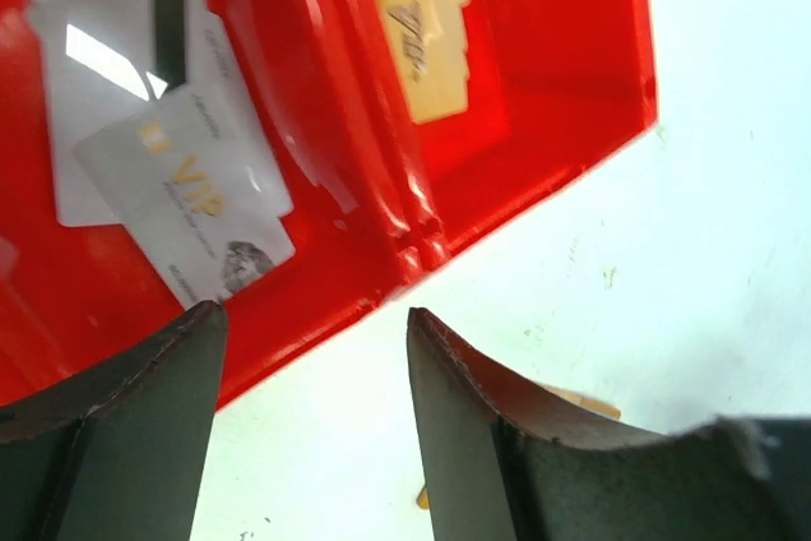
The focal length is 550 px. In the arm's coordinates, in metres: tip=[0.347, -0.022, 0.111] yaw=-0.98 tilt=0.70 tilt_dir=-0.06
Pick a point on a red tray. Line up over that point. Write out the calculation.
Red tray: at (70, 278)
Where the gripper would land: (217, 224)
Offset right in the image ≈ -0.058 m
Offset up in the image ≈ -0.014 m
Image right, in the arm's axes = (cos(yaw), sin(yaw)) = (cos(-0.98), sin(-0.98)) = (0.557, -0.830)
Image up, in the arm's axes = (-sin(yaw), cos(yaw)) = (0.830, 0.557)
Move = offset right × image right + offset up × image up = -0.058 × (0.557, -0.830) + (-0.014) × (0.830, 0.557) = (-0.044, 0.040) m
Goal = tip + move = (0.347, -0.022) + (-0.044, 0.040) = (0.303, 0.018) m
Length of the move = √((-0.044)² + 0.040²) = 0.059 m
Lined up before moving (within 0.02 m)? 0.059 ≥ 0.02, so no
